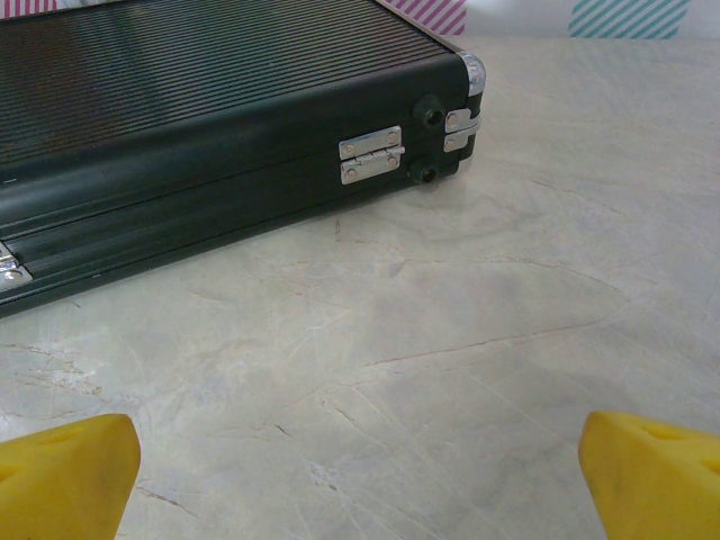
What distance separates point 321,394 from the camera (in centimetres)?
17.1

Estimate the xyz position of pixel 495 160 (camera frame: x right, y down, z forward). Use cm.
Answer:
(8.6, -6.8, 26.8)

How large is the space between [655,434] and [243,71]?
206 mm

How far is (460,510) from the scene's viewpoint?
0.141 m

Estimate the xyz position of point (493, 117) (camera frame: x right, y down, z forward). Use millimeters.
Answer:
(96, -106, 301)

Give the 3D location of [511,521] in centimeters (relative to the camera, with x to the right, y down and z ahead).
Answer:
(5.0, 7.9, 13.8)

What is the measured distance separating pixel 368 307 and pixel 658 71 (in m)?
0.315

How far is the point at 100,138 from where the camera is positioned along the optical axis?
173 millimetres

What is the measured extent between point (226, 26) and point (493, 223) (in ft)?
0.600

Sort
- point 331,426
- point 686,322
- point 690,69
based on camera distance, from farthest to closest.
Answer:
point 690,69 > point 686,322 > point 331,426

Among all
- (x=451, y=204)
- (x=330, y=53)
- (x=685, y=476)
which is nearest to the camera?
(x=685, y=476)

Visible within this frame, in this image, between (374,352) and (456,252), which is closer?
(374,352)

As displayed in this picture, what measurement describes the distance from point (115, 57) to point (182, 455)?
7.73 inches

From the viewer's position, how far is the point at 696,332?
18.1 centimetres

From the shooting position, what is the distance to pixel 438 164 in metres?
0.230

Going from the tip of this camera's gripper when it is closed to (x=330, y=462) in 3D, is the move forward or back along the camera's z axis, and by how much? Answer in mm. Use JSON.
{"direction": "forward", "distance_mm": 60}

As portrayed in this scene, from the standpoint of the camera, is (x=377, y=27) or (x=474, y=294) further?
(x=377, y=27)

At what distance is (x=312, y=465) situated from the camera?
6.02 inches

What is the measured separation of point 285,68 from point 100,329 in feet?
0.478

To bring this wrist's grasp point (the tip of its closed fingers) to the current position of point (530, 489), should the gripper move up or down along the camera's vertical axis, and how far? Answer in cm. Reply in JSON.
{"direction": "down", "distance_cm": 3.7}

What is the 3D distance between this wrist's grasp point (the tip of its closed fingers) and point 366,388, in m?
0.079

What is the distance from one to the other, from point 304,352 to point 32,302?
0.417 feet

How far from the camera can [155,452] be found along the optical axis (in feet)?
0.519

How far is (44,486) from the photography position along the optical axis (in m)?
0.067

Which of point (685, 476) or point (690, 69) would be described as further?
point (690, 69)

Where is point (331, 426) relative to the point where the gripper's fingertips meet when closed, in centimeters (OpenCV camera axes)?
(-0.9, 2.2, 6.9)

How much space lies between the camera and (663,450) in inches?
2.81
